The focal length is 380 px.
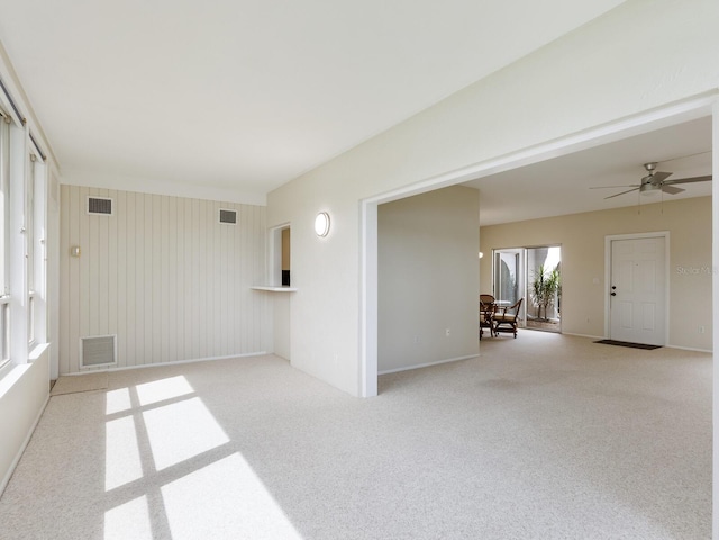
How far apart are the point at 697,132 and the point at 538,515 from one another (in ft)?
12.5

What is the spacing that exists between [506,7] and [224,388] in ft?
13.9

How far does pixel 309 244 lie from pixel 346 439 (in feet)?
8.52

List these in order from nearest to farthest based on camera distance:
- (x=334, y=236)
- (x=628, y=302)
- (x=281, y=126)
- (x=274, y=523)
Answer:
1. (x=274, y=523)
2. (x=281, y=126)
3. (x=334, y=236)
4. (x=628, y=302)

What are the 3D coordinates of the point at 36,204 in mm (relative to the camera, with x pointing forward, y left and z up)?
(3746, 3189, 649)

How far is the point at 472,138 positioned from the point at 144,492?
3110 millimetres

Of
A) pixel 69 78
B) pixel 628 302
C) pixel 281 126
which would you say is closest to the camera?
pixel 69 78

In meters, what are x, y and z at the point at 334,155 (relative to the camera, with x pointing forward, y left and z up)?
(4.32, 0.29, 1.30)

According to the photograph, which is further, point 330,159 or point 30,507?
point 330,159

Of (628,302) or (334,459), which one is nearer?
(334,459)

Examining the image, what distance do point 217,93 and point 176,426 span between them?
2723 mm

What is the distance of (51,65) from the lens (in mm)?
2496

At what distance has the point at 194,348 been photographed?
18.8 ft

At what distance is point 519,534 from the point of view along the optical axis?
191cm

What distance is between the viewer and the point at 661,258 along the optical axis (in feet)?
22.7

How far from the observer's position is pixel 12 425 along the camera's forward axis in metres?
2.53

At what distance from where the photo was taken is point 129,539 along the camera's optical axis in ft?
6.08

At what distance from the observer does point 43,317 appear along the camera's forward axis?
3807 mm

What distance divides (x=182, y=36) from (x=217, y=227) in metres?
3.98

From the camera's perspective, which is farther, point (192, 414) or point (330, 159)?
point (330, 159)

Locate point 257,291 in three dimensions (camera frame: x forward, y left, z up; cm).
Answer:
(623, 167, -36)

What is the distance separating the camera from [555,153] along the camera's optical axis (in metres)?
2.29

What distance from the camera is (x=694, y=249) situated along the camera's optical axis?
6477 mm
